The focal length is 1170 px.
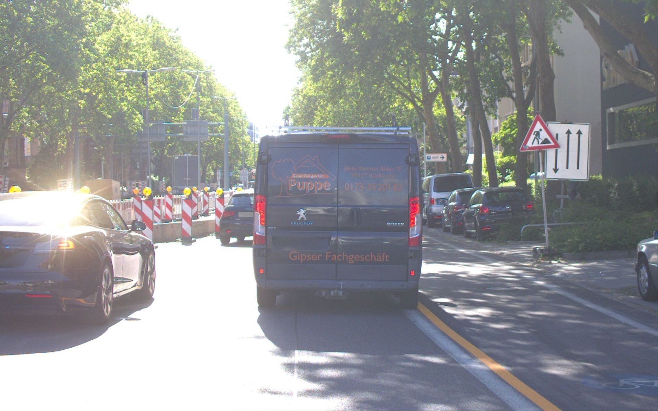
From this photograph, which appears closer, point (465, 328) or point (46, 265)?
point (46, 265)

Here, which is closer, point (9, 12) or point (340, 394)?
point (340, 394)

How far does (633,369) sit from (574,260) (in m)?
13.2

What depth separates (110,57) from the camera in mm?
71209

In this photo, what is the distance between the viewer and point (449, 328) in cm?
1296

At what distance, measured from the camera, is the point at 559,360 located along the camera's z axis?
35.1 ft

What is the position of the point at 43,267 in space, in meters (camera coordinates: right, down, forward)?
(-2.78, 0.65, 11.51)

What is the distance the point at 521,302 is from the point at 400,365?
625 centimetres

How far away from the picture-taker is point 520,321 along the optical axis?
13.7m

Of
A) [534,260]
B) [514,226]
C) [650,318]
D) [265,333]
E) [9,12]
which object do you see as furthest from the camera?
[9,12]

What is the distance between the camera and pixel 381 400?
8.55m

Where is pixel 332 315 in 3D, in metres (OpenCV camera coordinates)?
(0.07, 1.36, 14.13)

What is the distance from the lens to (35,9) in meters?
57.7

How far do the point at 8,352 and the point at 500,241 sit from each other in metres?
22.4

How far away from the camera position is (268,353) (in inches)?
419

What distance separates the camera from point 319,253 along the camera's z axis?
13534mm

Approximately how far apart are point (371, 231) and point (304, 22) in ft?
176

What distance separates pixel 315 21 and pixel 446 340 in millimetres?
55810

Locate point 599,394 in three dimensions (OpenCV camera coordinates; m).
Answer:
(2.07, 1.46, 8.91)

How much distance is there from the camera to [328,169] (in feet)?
44.3

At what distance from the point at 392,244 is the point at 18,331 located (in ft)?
13.9

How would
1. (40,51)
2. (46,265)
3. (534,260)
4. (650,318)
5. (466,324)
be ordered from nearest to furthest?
(46,265) → (466,324) → (650,318) → (534,260) → (40,51)

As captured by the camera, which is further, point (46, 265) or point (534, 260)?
point (534, 260)
